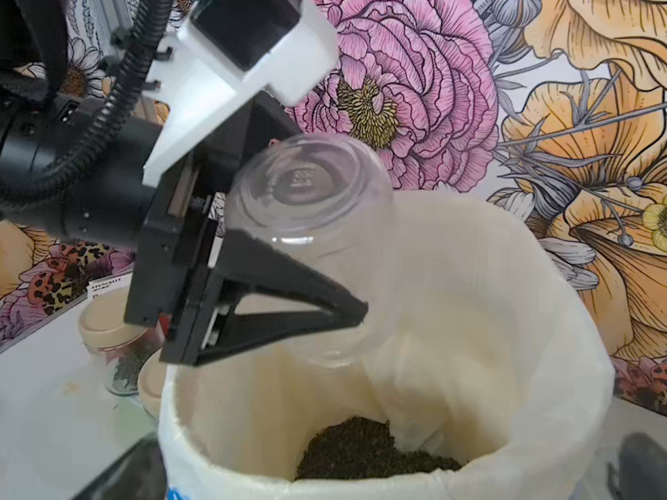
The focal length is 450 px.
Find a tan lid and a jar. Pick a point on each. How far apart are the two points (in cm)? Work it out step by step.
Tan lid: pixel (101, 324), depth ≈ 54.9 cm
Jar: pixel (309, 198), depth ≈ 22.7 cm
Gap across the image ≈ 34.0 cm
Depth gap = 54.9 - 22.7 = 32.2 cm
Total distance = √(gap across the image² + depth gap²) = √(34.0² + 32.2²) = 46.8 cm
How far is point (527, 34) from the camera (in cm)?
47.0
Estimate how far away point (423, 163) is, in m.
0.594
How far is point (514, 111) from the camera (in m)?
0.509
